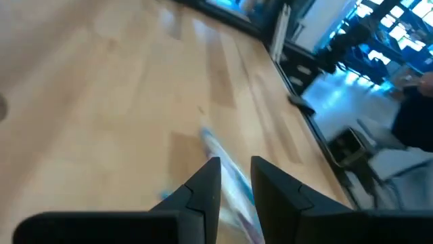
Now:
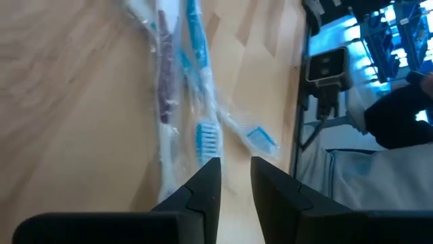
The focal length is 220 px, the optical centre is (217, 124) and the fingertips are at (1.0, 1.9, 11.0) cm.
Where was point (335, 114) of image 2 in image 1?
[378, 182]
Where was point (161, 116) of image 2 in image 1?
out of view
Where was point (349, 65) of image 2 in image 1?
[363, 137]
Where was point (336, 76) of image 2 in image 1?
[357, 151]
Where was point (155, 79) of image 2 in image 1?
out of view
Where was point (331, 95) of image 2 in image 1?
[363, 167]
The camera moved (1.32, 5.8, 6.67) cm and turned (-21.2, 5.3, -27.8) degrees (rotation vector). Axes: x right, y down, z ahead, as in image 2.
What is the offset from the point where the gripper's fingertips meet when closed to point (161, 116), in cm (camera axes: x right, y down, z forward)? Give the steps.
In image 1: out of view, so can't triangulate
Depth by eye ≈ 12.1 cm
Right of the camera = (x - centre x) × depth / focal length = (161 - 217) × 12.1 / 220 = -3.1 cm
Down from the camera = (y - centre y) × depth / focal length = (116 - 124) × 12.1 / 220 = -0.4 cm
From the fingertips = (right, down, depth) - fingertips = (-3.1, -0.4, 12.1) - (1.0, 1.9, 11.0) = (-4.1, -2.3, 1.1) cm
Would the fingertips close on that exact spot? no
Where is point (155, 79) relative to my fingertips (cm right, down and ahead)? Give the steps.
In image 1: out of view, so can't triangulate
Depth by eye ≈ 12.1 cm
Right of the camera = (x - centre x) × depth / focal length = (155 - 217) × 12.1 / 220 = -3.4 cm
Down from the camera = (y - centre y) × depth / focal length = (79 - 124) × 12.1 / 220 = -2.5 cm
From the fingertips = (right, down, depth) - fingertips = (-3.4, -2.5, 12.1) - (1.0, 1.9, 11.0) = (-4.4, -4.4, 1.1) cm
Would the fingertips close on that exact spot? no
